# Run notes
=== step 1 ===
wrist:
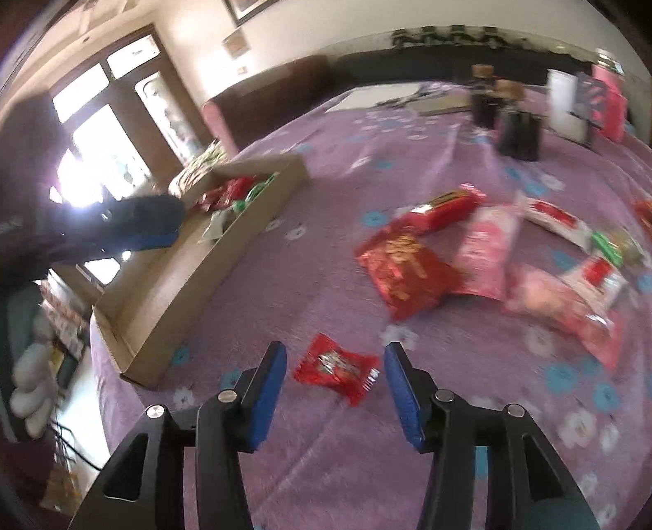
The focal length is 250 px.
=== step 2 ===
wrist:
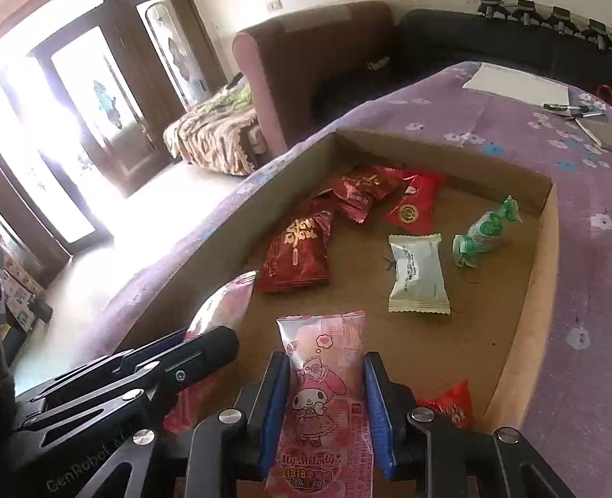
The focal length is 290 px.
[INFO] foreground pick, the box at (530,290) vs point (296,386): Point (296,386)
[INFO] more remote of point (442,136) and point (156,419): Point (442,136)
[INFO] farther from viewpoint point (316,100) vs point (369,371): Point (316,100)
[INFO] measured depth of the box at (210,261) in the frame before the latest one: 8 in
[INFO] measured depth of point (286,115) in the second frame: 49 in
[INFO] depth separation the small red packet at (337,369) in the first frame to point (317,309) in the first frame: 2 in
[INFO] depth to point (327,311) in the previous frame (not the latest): 7 in
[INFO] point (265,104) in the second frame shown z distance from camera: 48 in
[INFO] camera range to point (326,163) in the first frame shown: 13 in
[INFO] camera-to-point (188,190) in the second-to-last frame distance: 14 in
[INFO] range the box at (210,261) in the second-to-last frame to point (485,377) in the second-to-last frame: 9 in
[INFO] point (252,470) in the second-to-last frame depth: 4 in
